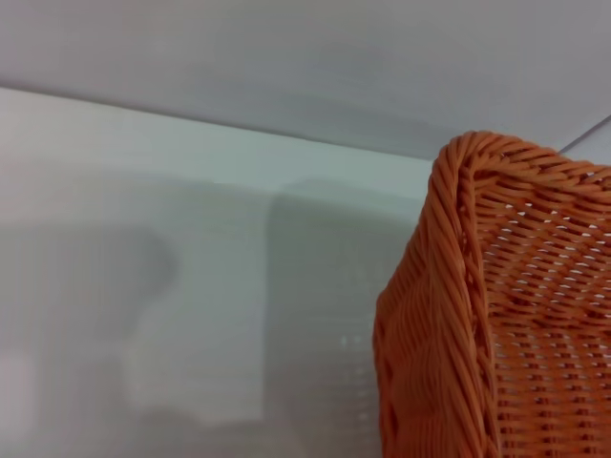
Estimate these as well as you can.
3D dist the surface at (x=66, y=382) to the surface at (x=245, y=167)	15.4 cm.
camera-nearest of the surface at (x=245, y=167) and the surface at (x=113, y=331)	The surface at (x=113, y=331).
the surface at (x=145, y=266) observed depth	28.7 cm.
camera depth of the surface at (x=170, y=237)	30.0 cm.
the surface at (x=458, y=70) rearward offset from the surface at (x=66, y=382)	7.8 cm.
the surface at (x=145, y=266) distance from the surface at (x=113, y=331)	3.7 cm.
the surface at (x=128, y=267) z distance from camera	28.3 cm.
